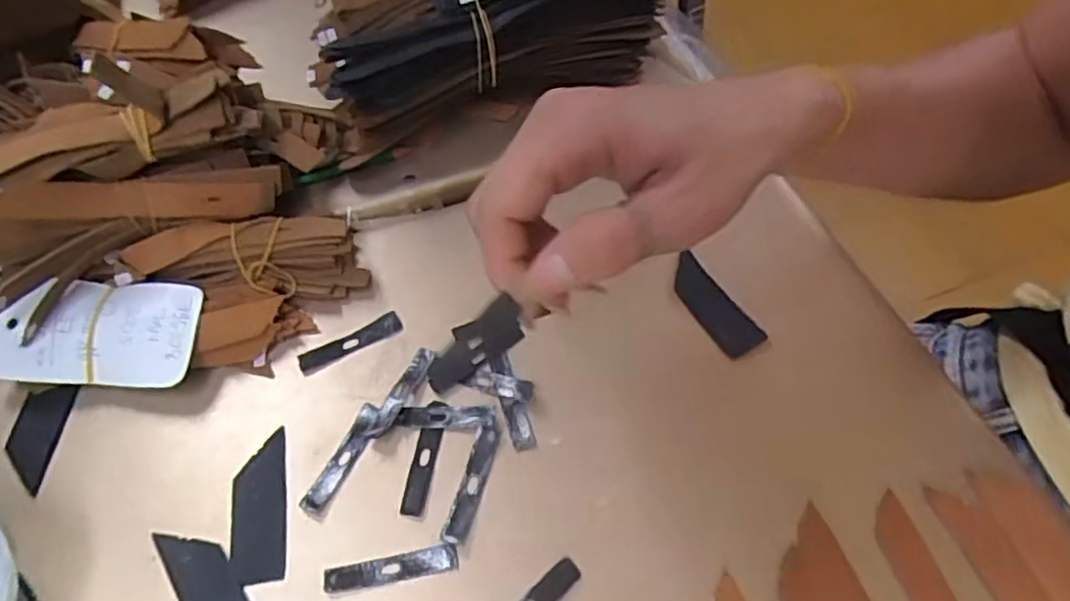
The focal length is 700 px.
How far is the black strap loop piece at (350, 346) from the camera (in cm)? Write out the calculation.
Opposite edges: (299, 368), (400, 319)
Real size ~ 5.6 cm
Size in pixels = sqrt((400 - 299)**2 + (368 - 319)**2) = 112 px
Depth = focal length * real size / size in pixels = 700 * 5.6 / 112 = 35.0 cm
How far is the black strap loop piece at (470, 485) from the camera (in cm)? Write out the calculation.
Opposite edges: (493, 425), (451, 544)
Real size ~ 5.5 cm
Size in pixels = sqrt((493 - 451)**2 + (544 - 425)**2) = 126 px
Depth = focal length * real size / size in pixels = 700 * 5.5 / 126 = 30.6 cm
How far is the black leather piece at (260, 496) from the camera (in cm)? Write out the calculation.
Opposite edges: (278, 428), (278, 581)
Real size ~ 6.7 cm
Size in pixels = 581 - 428 = 153 px
Depth = focal length * real size / size in pixels = 700 * 6.7 / 153 = 30.7 cm
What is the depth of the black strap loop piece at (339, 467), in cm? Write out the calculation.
Opposite edges: (377, 407), (307, 514)
Real size ~ 5.8 cm
Size in pixels = sqrt((377 - 307)**2 + (514 - 407)**2) = 128 px
Depth = focal length * real size / size in pixels = 700 * 5.8 / 128 = 31.7 cm
